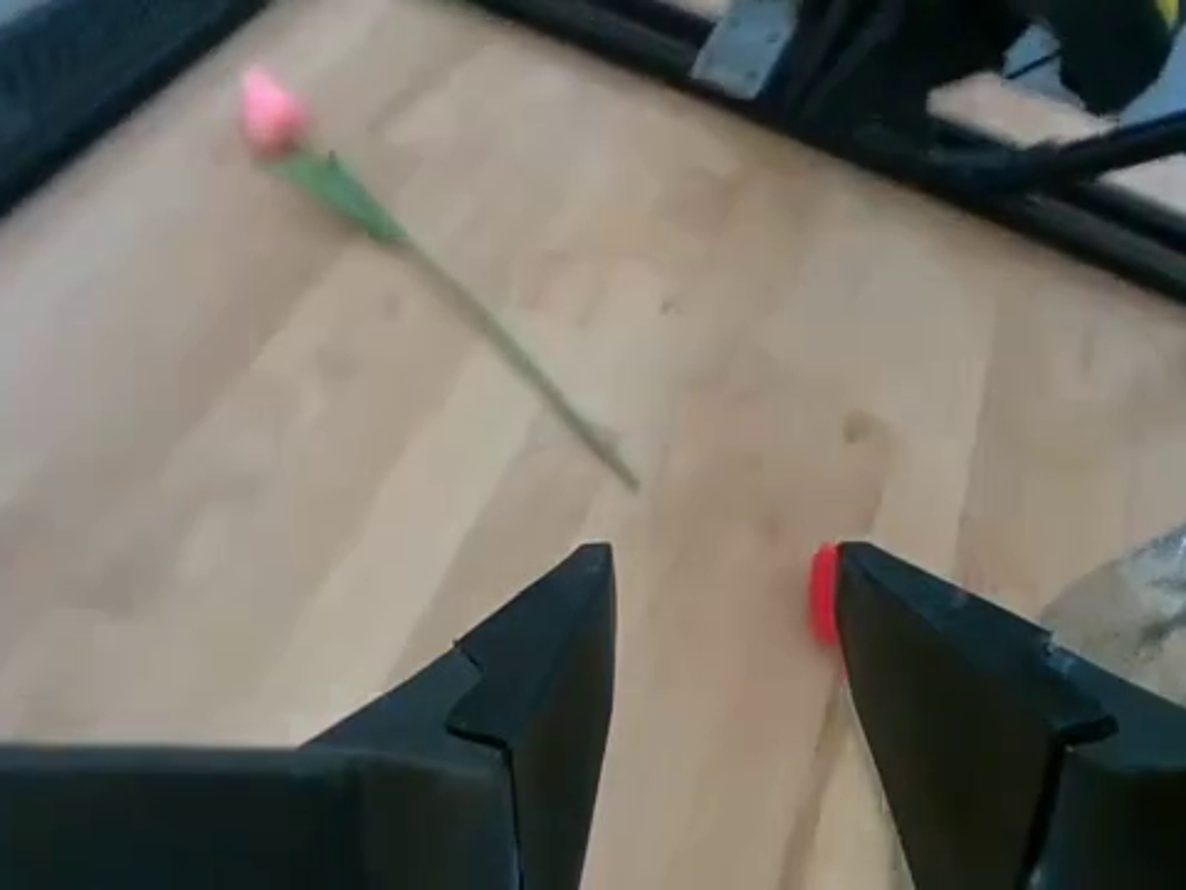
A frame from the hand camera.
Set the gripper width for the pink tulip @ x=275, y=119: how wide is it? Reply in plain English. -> The width across the pink tulip @ x=275, y=119 works out to 0.036 m.
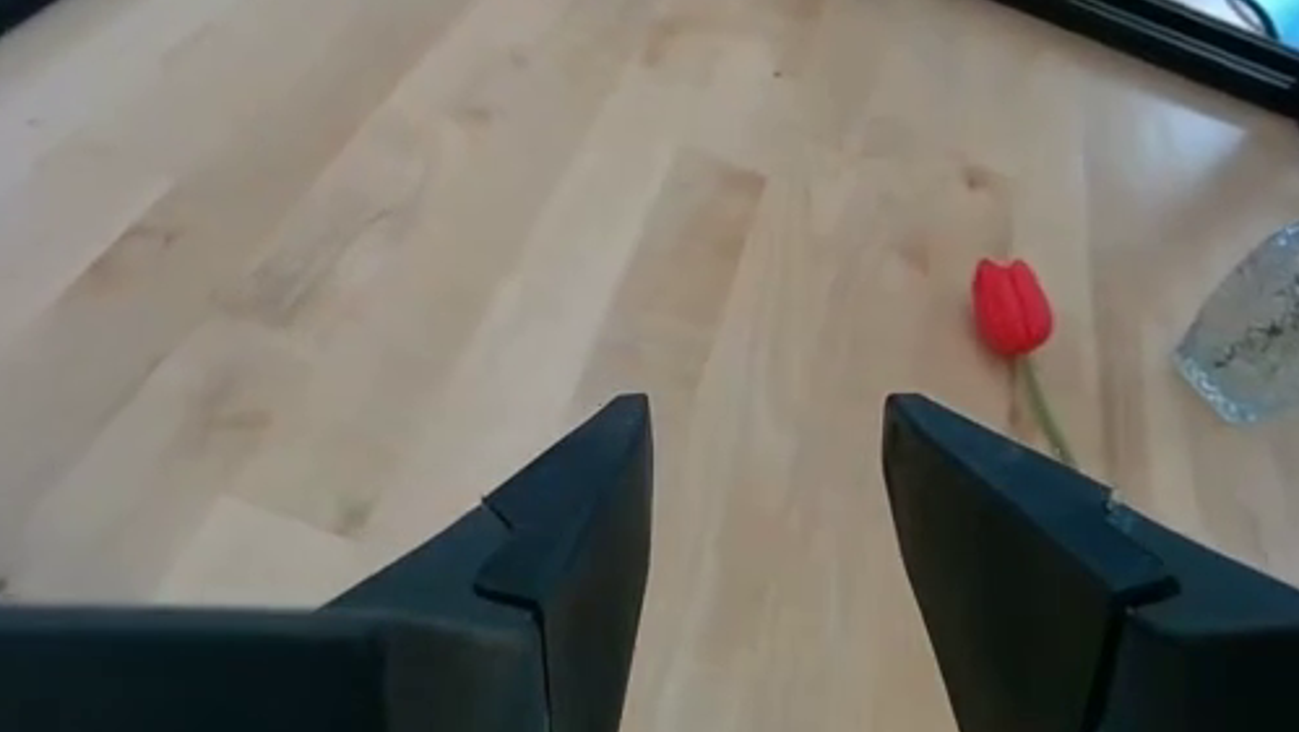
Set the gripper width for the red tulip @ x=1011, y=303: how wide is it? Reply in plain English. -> The width across the red tulip @ x=1011, y=303 works out to 0.034 m.
